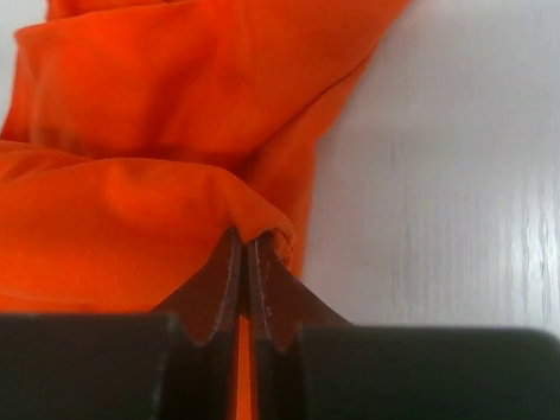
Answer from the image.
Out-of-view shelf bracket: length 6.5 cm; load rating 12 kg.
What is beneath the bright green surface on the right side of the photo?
The surface there is pale grey, not green
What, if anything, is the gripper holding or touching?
A fold of orange fabric
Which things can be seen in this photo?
Orange fabric, a pale surface, dark gripper fingers
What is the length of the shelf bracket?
The shelf bracket is 6.5 cm long.
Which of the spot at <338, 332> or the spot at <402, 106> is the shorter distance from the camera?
The spot at <338, 332>.
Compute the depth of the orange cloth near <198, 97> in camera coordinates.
7.8 inches.
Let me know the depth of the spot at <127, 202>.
6.3 inches.
